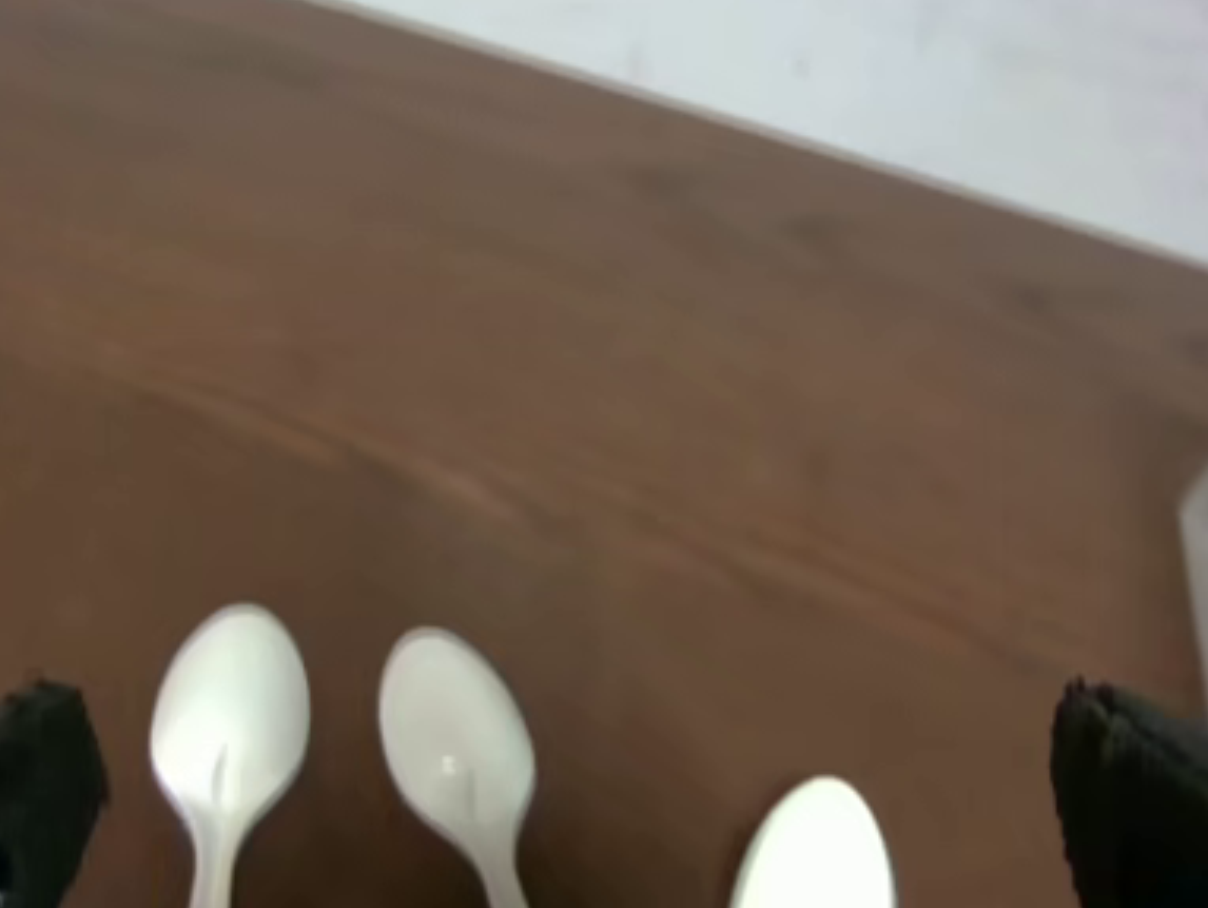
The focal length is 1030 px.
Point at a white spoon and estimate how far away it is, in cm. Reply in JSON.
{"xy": [229, 729], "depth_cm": 25.3}
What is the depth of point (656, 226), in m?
0.490
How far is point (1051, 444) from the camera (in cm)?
42.6
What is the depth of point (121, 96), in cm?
47.4
